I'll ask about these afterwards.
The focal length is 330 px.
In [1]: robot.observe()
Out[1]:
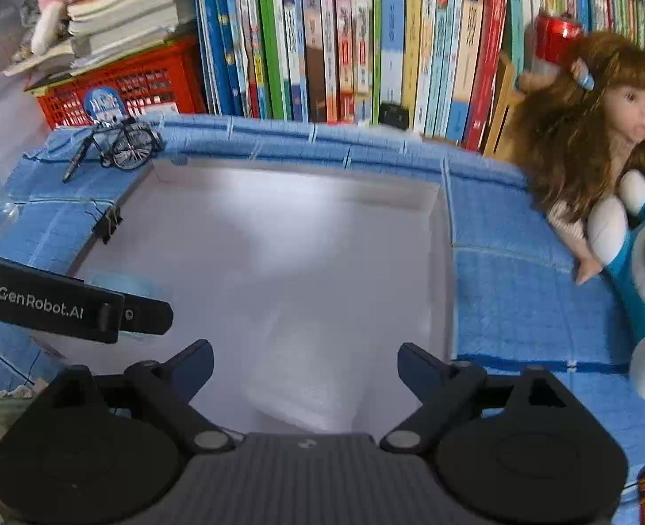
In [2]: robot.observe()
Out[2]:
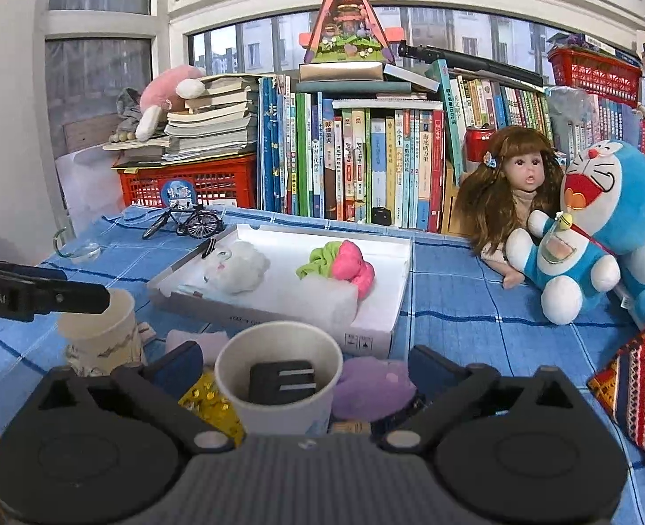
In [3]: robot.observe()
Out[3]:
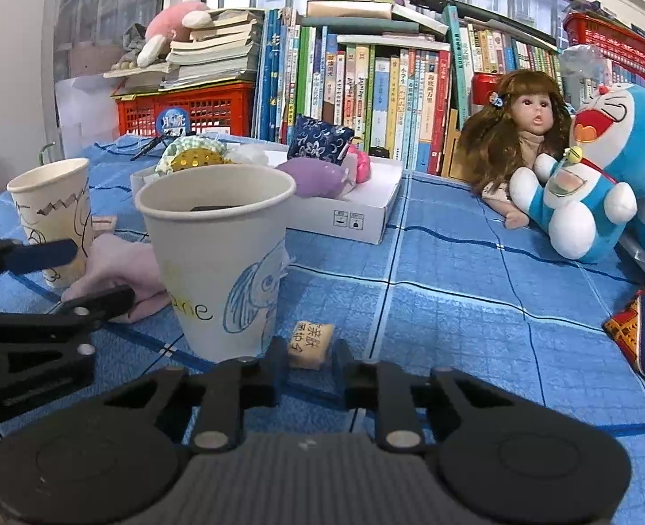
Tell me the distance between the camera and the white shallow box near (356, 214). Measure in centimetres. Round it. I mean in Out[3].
The white shallow box near (356, 214) sits 27 cm from the camera.
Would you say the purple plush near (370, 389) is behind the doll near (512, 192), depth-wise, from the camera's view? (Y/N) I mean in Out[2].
N
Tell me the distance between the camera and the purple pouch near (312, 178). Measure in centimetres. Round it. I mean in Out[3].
The distance between the lens and the purple pouch near (312, 178) is 28 cm.
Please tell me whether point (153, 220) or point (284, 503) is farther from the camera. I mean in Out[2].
Of point (153, 220) and point (284, 503), the camera is farther from point (153, 220).
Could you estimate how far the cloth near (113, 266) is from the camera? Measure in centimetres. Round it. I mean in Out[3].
Measured from the camera, the cloth near (113, 266) is 17 cm away.
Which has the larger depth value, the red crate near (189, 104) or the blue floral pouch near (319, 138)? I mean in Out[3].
Of the two, the red crate near (189, 104) and the blue floral pouch near (319, 138), the farther is the red crate.
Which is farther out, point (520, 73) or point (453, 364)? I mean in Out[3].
Checking point (520, 73) against point (453, 364), the farther from the camera turns out to be point (520, 73).
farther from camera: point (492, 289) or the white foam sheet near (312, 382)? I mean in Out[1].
Ranking point (492, 289) and the white foam sheet near (312, 382) by depth, the farther comes out as point (492, 289).
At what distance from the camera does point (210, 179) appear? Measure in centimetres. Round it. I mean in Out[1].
The picture puts point (210, 179) at a depth of 31 cm.
